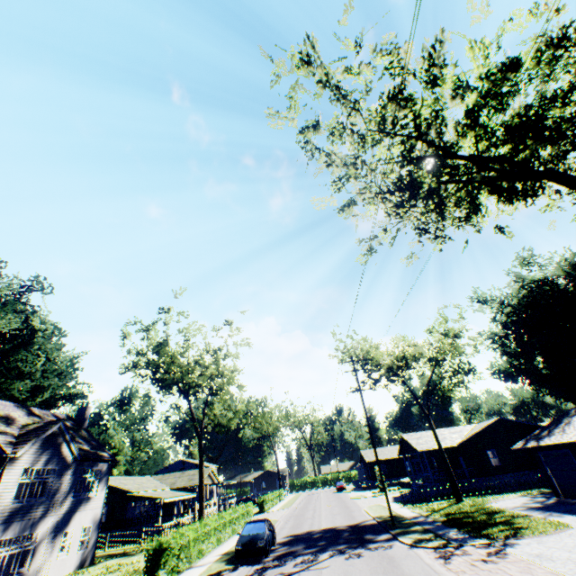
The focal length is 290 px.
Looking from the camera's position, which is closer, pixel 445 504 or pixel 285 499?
pixel 445 504

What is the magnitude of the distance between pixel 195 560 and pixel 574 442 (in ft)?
79.9

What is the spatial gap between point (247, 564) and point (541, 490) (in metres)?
26.8

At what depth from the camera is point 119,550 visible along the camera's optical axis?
87.6ft

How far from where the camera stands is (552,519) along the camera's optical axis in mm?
16047

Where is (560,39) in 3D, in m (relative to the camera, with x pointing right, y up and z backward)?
(8.19, 7.49, -8.66)

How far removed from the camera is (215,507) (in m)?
48.5

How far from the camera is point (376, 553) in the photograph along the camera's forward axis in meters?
14.4

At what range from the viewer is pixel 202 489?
3003cm

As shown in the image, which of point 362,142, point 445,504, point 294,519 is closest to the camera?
point 362,142

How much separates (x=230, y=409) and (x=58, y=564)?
884 inches

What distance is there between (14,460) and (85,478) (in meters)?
6.88

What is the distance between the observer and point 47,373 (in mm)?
54469

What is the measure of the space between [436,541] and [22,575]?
2393 cm

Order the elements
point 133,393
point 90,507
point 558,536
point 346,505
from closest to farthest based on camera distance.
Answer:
point 558,536
point 90,507
point 346,505
point 133,393

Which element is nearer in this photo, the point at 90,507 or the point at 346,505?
the point at 90,507

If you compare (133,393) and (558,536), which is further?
(133,393)

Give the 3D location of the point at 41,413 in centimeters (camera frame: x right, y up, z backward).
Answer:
(-2129, -1086, -2491)

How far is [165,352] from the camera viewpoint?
32.7 meters

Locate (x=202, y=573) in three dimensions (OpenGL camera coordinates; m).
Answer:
(-4.48, -14.90, -15.02)

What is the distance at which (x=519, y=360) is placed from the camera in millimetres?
44375

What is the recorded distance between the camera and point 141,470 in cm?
7175

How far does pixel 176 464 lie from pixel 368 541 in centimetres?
6227
